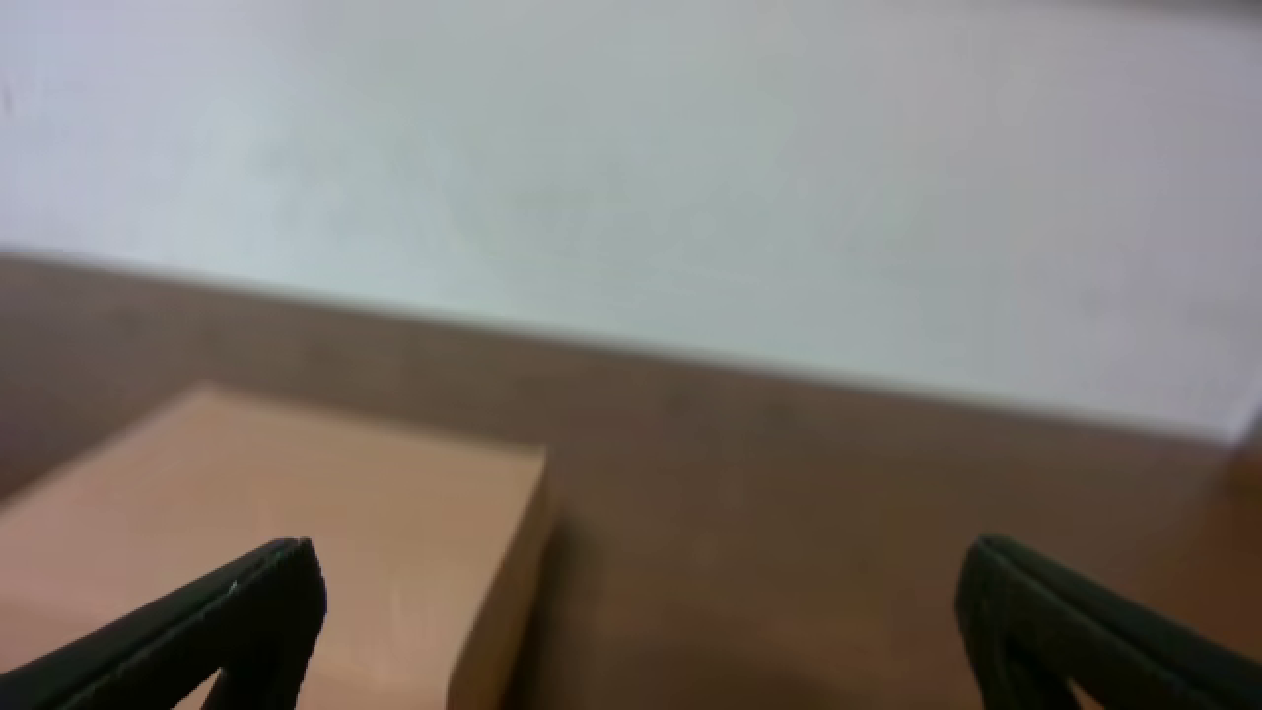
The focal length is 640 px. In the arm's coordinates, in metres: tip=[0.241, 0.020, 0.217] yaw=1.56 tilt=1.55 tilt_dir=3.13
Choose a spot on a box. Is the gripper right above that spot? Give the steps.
Box: pixel (243, 470)
Going straight down, the gripper lands: below the picture
Offset right in the picture ≈ -0.163 m
Offset up in the picture ≈ 0.162 m
Picture right, in the arm's axes = (cos(yaw), sin(yaw)) = (cos(1.56), sin(1.56)) = (0.011, 1.000)
Picture up, in the arm's axes = (-sin(yaw), cos(yaw)) = (-1.000, 0.011)
Move = offset right × picture right + offset up × picture up = -0.163 × (0.011, 1.000) + 0.162 × (-1.000, 0.011) = (-0.164, -0.161) m
Target = tip + move = (0.241, 0.020) + (-0.164, -0.161) = (0.077, -0.141) m
Length of the move = √((-0.164)² + (-0.161)²) = 0.230 m
Lined up (within 0.02 m)? 0.230 ≥ 0.02, so no
